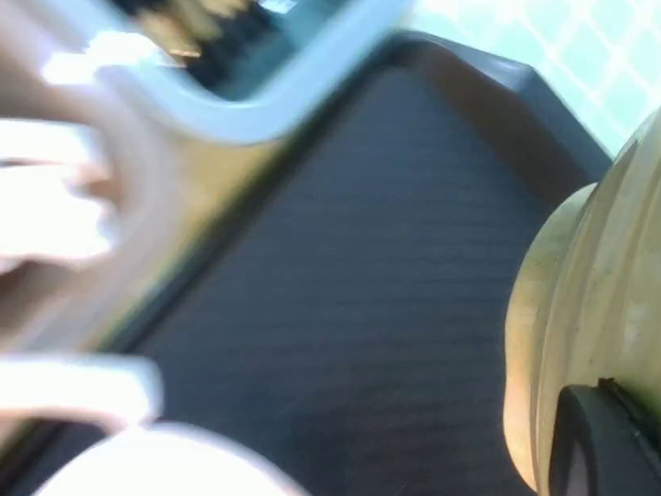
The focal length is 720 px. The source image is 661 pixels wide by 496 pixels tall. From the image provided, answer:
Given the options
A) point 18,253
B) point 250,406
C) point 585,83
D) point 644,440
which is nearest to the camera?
point 644,440

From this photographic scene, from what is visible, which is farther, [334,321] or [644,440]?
[334,321]

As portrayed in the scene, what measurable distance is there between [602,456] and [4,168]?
6.87 inches

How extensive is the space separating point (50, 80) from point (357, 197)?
0.563 ft

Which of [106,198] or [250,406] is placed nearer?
[106,198]

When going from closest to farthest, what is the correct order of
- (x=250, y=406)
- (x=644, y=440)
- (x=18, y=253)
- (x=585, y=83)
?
1. (x=644, y=440)
2. (x=18, y=253)
3. (x=250, y=406)
4. (x=585, y=83)

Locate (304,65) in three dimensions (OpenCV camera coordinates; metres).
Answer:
(-0.009, -0.062, 0.246)

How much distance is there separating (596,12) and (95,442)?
0.402 m

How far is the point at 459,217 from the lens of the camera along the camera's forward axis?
37.9 centimetres

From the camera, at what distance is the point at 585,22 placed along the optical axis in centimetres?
46.8

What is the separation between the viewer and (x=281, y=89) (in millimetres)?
241

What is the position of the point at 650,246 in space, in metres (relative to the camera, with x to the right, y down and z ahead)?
(0.046, 0.000, 0.103)

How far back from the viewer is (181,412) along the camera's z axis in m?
0.292

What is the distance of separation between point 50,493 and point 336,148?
19.5 cm

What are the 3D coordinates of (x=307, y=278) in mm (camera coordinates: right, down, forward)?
(-10, 14, 330)

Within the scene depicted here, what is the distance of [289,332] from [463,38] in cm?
20.4

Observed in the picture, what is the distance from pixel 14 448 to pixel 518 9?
0.361m

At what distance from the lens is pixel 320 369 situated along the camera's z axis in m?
0.323

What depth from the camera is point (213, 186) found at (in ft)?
1.046

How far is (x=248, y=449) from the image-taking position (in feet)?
0.989

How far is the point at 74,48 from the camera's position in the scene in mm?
204

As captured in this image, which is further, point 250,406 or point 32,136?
point 250,406

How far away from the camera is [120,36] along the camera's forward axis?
8.46 inches
